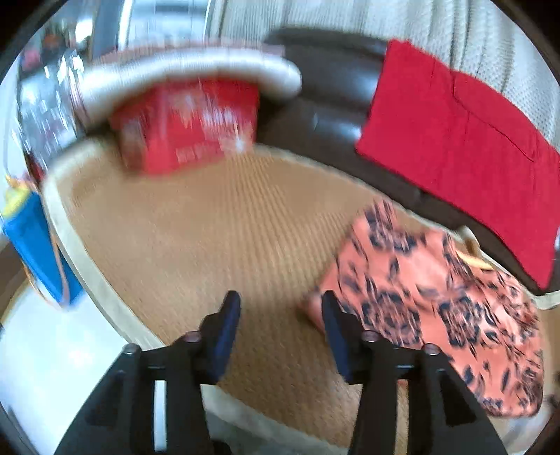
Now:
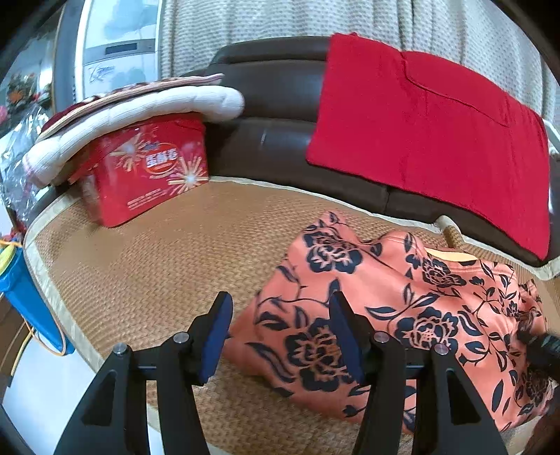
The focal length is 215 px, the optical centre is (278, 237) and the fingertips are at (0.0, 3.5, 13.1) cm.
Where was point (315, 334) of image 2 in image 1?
[383, 302]
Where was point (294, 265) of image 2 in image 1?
[361, 242]
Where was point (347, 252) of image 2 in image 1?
[404, 237]
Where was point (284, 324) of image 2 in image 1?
[359, 288]
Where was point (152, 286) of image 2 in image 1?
[205, 243]
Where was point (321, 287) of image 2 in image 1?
[383, 263]
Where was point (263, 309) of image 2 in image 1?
[344, 274]
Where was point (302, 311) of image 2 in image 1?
[372, 281]
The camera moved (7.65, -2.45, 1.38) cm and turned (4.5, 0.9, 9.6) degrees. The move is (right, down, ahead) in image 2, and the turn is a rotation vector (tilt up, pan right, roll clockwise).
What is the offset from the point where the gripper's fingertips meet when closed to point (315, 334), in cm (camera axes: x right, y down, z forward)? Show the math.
Same point in image 1: (383, 302)
Lens distortion: too large to triangulate
Depth ≈ 18.3 cm
Right of the camera ≈ 3.4 cm
Down from the camera ≈ 8.9 cm
From the fingertips = (right, down, depth) - fingertips = (3.4, 8.9, 18.3) - (0.0, 3.5, 13.1) = (3.4, 5.4, 5.2) cm
If I closed now, would that point be between the fingertips? no
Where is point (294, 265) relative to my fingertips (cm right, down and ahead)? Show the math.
Same point in image 1: (361, 242)
Lens distortion: small
Without the rotation = (361, 242) rotated by (-4.5, -0.9, -9.6) degrees = (358, 245)
Shift in x = 358 - 294 = 64 px
Pixels from centre = 358 - 278 = 80 px
Depth = (focal length * move right - pixels from centre * move ahead) / shift = (215 * 7.65 - 80 * 1.38) / 64 = (1644.75 - 110.4) / 64 = 1534.35 / 64 = 24.0 cm
Right of the camera = (x - centre x) * depth / focal length = (294 - 278) * 24.0 / 215 = 1.8 cm
Down from the camera = (y - centre y) * depth / focal length = (265 - 237) * 24.0 / 215 = 3.1 cm
From the fingertips = (right, down, depth) - fingertips = (1.8, 3.1, 24.0) - (0.0, 3.5, 13.1) = (1.8, -0.4, 10.9) cm
If I closed now, would that point be between the fingertips? no
